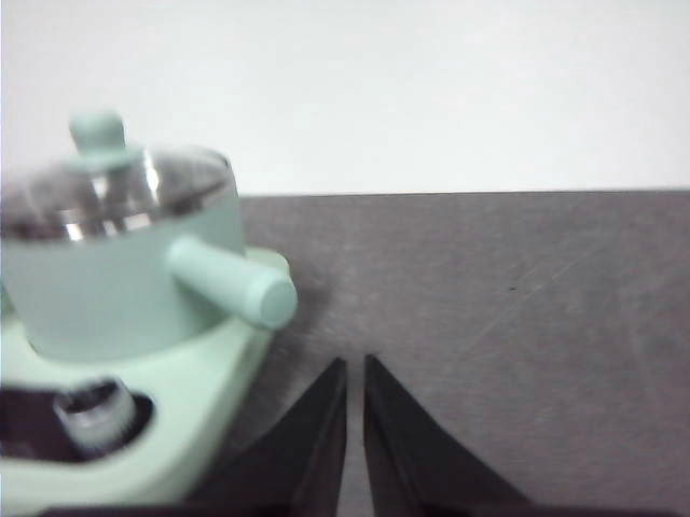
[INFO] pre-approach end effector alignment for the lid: left 15.0 cm, up 0.1 cm
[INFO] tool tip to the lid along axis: 19.9 cm
